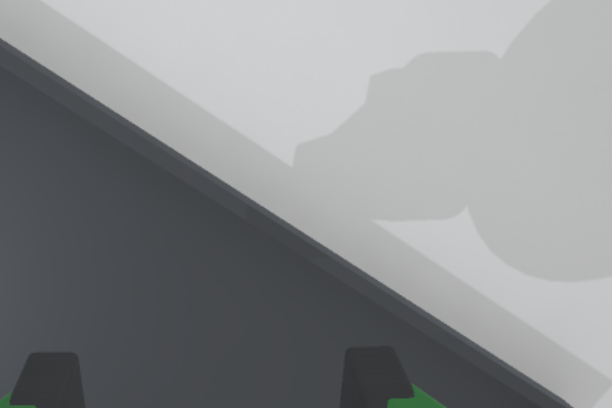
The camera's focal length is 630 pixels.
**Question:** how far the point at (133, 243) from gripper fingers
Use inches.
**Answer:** 2.3 in

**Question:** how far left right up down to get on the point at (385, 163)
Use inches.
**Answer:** Right: 1.6 in; up: 0.7 in

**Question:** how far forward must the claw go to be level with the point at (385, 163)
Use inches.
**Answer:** 2.5 in

